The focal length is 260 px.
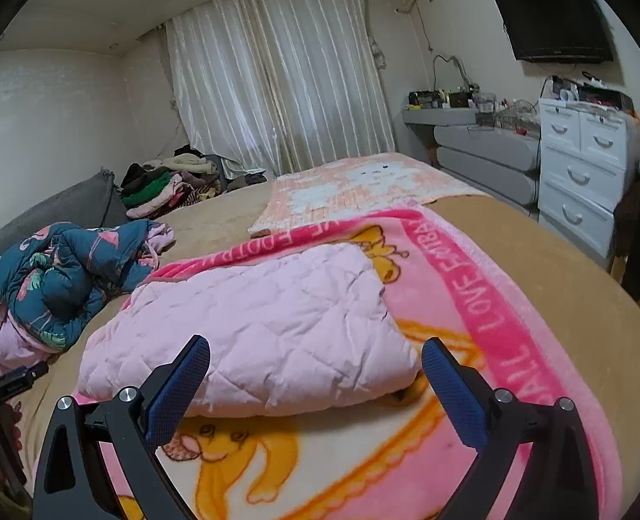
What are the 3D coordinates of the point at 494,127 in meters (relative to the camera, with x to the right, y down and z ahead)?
(1.258, -0.956, 1.395)

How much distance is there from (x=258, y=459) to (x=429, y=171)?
3.720 ft

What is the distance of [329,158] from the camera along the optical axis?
263.7 cm

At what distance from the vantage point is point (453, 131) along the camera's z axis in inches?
65.01

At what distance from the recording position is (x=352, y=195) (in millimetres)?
948

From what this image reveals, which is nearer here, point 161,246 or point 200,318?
point 200,318

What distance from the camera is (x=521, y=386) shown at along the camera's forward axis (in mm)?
215

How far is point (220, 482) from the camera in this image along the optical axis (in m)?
0.205

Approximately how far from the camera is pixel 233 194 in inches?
62.67

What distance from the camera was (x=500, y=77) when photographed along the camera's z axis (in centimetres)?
122.9

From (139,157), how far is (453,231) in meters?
3.178

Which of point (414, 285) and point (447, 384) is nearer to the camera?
point (447, 384)

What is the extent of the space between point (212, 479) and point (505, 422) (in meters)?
0.321

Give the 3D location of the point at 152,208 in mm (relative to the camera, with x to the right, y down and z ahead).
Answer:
(-1366, -428, 1797)

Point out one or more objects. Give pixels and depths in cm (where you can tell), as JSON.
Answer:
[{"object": "white drawer chest", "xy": [583, 174]}, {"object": "blanket", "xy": [361, 469], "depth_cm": 20.5}]

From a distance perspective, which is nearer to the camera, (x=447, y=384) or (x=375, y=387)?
(x=447, y=384)

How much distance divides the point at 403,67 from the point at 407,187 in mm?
2329

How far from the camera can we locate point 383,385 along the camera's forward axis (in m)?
0.242
